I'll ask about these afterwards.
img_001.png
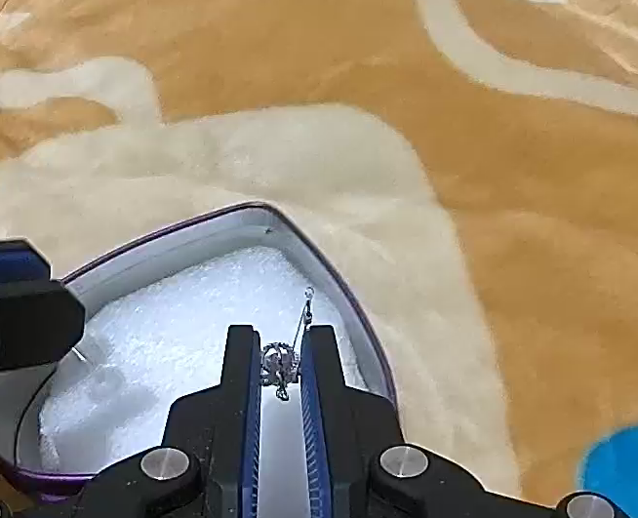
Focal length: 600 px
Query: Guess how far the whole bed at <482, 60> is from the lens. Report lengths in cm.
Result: Approx. 22.6 cm
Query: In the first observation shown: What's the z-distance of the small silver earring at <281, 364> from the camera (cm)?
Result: Approx. 14.2 cm
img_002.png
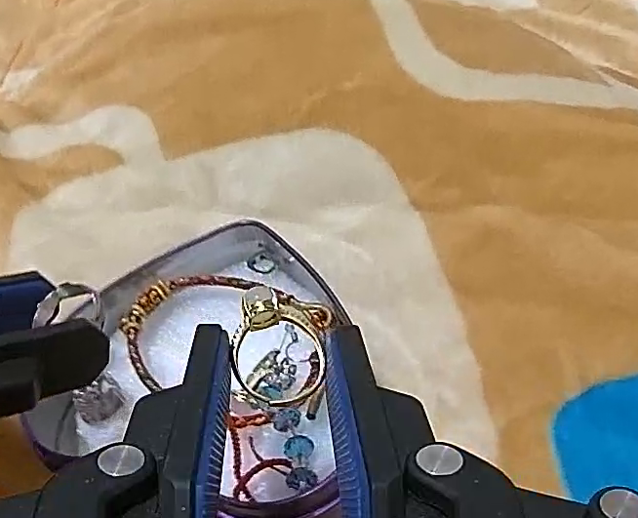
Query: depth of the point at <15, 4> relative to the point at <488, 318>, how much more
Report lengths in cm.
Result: Approx. 28.6 cm
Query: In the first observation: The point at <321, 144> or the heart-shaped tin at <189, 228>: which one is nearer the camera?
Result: The heart-shaped tin at <189, 228>
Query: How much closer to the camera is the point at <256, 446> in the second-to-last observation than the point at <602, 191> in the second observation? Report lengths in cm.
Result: 12.6 cm
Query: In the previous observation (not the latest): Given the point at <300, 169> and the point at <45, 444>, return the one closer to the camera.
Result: The point at <45, 444>
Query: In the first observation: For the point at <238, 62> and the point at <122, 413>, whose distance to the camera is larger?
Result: The point at <238, 62>
